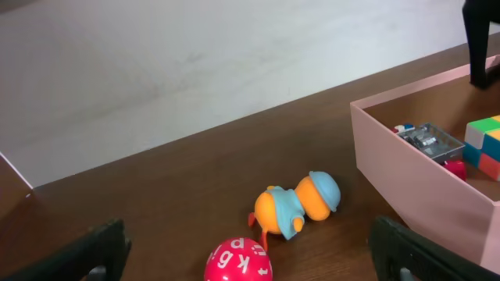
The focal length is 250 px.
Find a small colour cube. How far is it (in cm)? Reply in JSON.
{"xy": [488, 164], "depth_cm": 27.7}
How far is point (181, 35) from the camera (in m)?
0.533
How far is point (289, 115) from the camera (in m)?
0.556
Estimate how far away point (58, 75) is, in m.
0.541
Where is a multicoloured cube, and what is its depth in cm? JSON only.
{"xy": [481, 151], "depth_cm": 28.0}
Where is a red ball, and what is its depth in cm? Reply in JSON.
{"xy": [238, 262], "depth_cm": 21.2}
